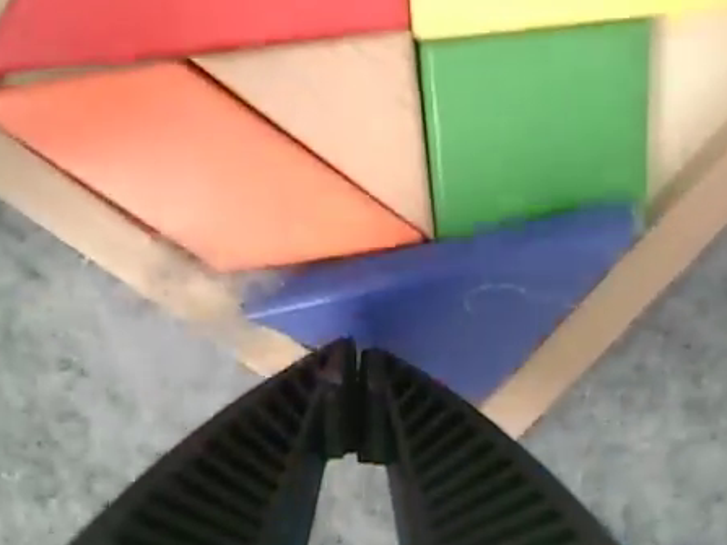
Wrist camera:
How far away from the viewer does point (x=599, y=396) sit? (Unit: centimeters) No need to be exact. 15 centimeters
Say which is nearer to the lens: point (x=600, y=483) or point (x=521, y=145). point (x=521, y=145)
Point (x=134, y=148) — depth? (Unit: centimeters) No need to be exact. 12 centimeters
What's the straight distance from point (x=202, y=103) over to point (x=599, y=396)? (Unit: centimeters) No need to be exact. 9 centimeters
